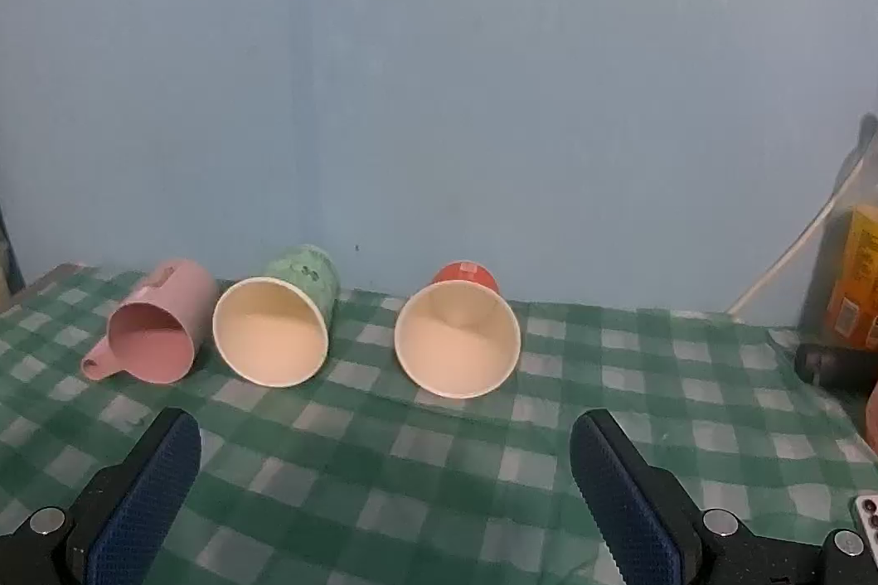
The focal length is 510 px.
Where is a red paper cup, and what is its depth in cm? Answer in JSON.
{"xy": [459, 335], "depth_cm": 37.1}
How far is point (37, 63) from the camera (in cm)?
47.7
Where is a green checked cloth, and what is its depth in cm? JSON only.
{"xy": [391, 529], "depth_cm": 25.7}
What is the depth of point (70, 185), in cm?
54.2
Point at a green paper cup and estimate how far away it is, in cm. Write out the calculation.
Location: (278, 326)
Opposite edges: (256, 275), (314, 374)
Apparent size = √((314 − 256)² + (374 − 275)²) = 115 px
Real size ≈ 8.4 cm
Depth = focal length × real size ÷ apparent size = 510 × 8.4 ÷ 115 = 37.3 cm
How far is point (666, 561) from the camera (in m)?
0.06
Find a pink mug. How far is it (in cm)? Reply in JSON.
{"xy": [154, 331], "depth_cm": 39.8}
